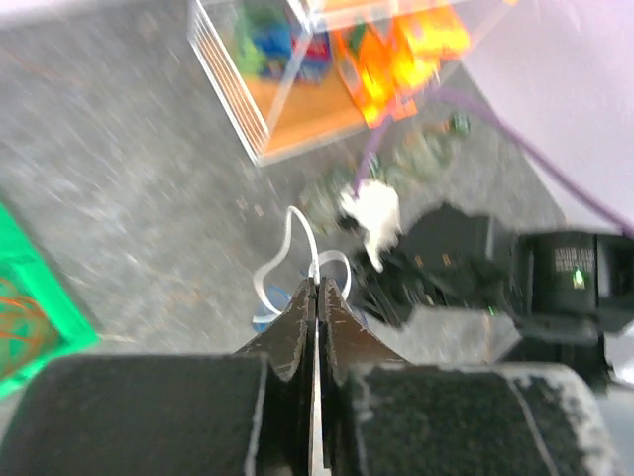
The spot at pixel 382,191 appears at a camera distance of 38.0 cm.
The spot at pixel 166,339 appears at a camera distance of 43.0 cm.
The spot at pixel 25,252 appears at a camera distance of 37.3 cm.
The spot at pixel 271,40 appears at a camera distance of 49.3 cm.
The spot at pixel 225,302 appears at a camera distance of 46.3 cm.
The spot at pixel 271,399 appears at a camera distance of 4.1 cm.
